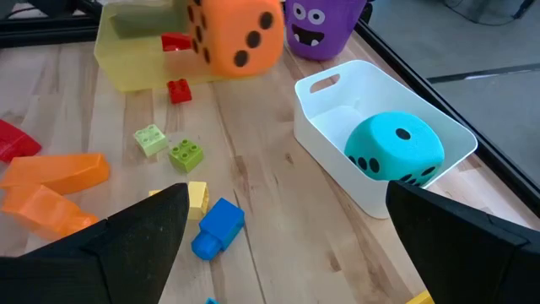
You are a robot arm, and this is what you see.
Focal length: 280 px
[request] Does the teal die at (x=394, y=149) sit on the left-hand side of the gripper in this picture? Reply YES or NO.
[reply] NO
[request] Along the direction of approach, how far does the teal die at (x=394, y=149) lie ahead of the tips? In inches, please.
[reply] roughly 6.9 inches
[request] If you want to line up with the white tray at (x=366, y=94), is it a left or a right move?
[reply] right
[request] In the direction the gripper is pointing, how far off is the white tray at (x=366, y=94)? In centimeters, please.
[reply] roughly 33.0 centimeters
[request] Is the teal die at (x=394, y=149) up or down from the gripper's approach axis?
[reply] down
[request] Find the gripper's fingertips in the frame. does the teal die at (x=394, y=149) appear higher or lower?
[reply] higher
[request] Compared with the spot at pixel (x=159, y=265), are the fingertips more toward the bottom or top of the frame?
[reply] top
